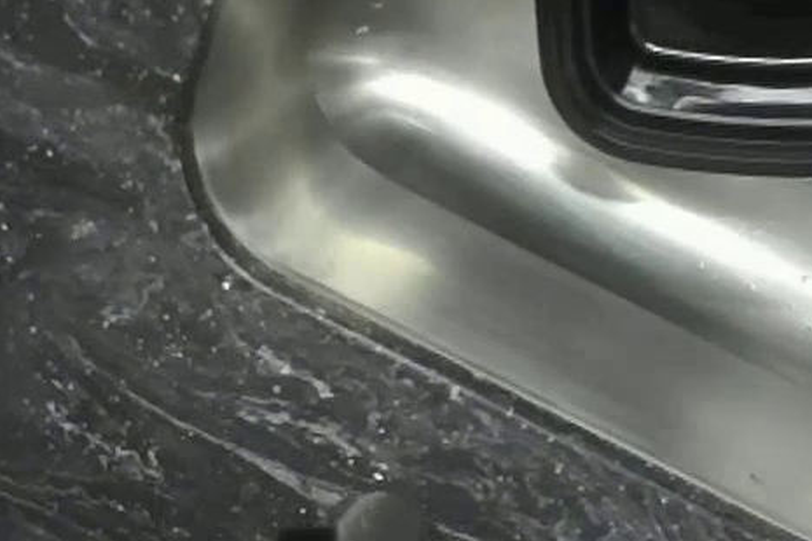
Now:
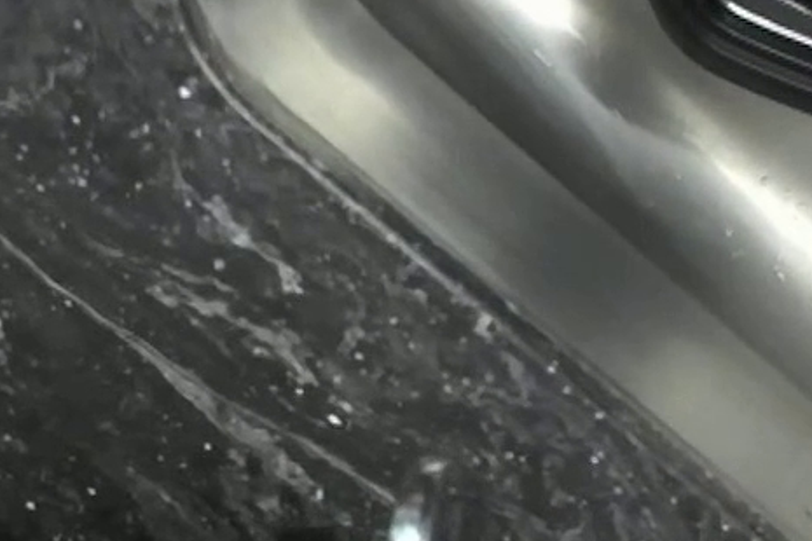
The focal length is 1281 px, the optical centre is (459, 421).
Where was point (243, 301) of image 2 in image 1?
[298, 409]
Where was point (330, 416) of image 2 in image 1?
[375, 474]
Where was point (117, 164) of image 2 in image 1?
[198, 339]
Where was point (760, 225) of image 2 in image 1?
[725, 253]
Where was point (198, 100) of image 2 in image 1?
[235, 288]
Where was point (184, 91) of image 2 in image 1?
[225, 284]
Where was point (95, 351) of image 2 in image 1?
[215, 461]
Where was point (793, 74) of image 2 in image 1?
[687, 147]
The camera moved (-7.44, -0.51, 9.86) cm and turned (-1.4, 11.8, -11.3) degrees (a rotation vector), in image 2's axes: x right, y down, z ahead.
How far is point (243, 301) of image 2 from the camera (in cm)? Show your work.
Same point in image 1: (298, 409)
Lens distortion: small
Without the rotation = (298, 409) rotated by (1.4, -11.8, 11.3) degrees = (29, 317)
Parallax in x = 29 - 243 = -214 px
Pixels from centre = 29 - 459 = -430 px
Depth = (focal length * move right - pixels from centre * move ahead) / parallax = (1281 * (-7.44) - (-430) * 9.86) / (-214) = (-9530.64 - (-4239.8)) / (-214) = -5290.84 / (-214) = 24.7 cm
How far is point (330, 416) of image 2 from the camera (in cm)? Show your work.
Same point in image 1: (375, 474)
Lens distortion: small
Without the rotation = (375, 474) rotated by (1.4, -11.8, 11.3) degrees = (98, 399)
Parallax in x = 98 - 330 = -232 px
Pixels from centre = 98 - 459 = -361 px
Depth = (focal length * move right - pixels from centre * move ahead) / parallax = (1281 * (-7.44) - (-361) * 9.86) / (-232) = (-9530.64 - (-3559.46)) / (-232) = -5971.18 / (-232) = 25.7 cm
